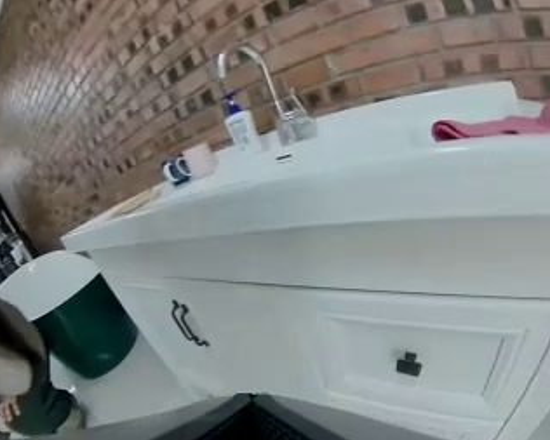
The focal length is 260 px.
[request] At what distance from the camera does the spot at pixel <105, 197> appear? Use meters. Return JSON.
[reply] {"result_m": 1.370}
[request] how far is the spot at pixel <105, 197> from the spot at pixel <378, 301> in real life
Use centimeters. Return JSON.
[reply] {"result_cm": 156.7}
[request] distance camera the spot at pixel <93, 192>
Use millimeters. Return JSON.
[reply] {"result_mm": 1419}
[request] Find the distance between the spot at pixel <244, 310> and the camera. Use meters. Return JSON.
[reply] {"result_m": 0.406}
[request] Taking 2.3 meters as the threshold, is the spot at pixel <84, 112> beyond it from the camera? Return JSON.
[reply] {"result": false}
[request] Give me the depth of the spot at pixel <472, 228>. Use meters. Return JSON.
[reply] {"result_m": 0.192}
